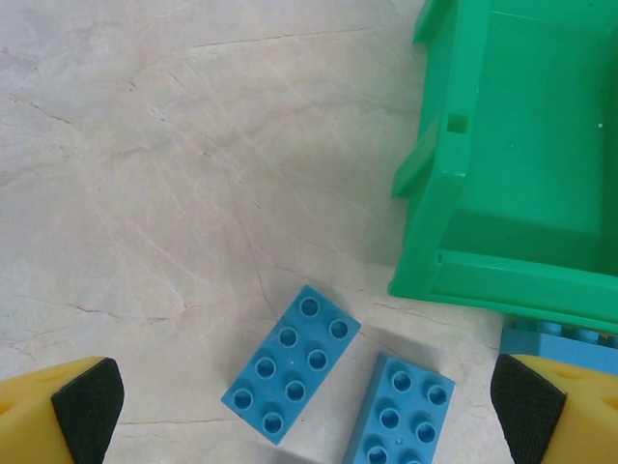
> Depth reading at the green container @ column 507, row 179? (Unit: inches) Round it. Tell me briefly.
Roughly 8 inches.
> Tell me the distance between the camera and the blue brick @ column 288, row 367. (Unit: inches) Round it. Answer in a sentence.
That's 7 inches.
> Estimate the distance that separates the blue lego @ column 584, row 348 and the green container @ column 507, row 179. (Unit: inches) Round it. Answer in a sentence.
I'd say 3 inches.
